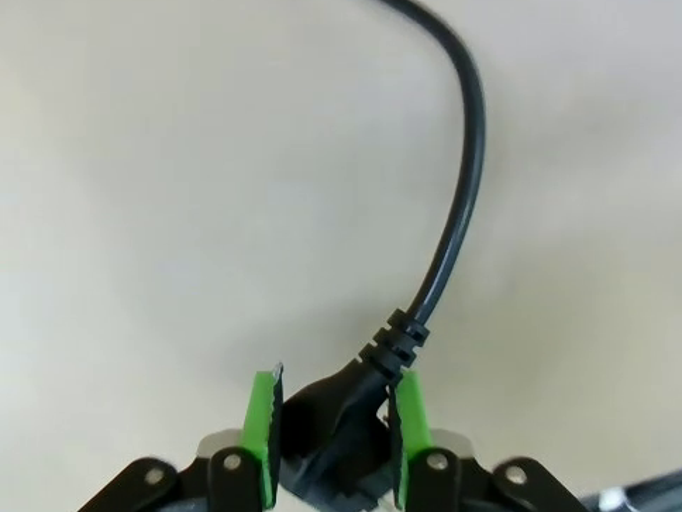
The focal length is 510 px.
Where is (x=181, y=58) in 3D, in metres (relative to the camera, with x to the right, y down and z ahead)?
(-0.070, -0.088, 0.207)

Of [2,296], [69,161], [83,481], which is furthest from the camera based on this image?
[83,481]

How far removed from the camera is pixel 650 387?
18.3 cm

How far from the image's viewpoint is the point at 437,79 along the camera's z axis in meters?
0.18

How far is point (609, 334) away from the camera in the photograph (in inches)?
7.24

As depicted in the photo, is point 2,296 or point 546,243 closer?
point 546,243

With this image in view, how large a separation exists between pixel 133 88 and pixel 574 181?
0.642 feet

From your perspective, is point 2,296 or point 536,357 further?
point 2,296

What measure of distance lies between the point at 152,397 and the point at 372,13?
229mm

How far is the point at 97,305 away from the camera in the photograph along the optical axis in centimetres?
26.4

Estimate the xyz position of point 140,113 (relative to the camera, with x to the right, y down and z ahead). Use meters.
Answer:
(-0.094, -0.067, 0.221)

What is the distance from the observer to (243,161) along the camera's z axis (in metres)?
0.21

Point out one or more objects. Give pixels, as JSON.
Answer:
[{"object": "black cable", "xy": [471, 151]}]

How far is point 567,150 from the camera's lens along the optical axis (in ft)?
0.56

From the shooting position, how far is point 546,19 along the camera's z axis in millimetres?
160

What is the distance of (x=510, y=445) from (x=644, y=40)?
0.575 feet

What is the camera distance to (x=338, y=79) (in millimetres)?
190

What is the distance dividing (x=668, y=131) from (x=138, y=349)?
10.72 inches
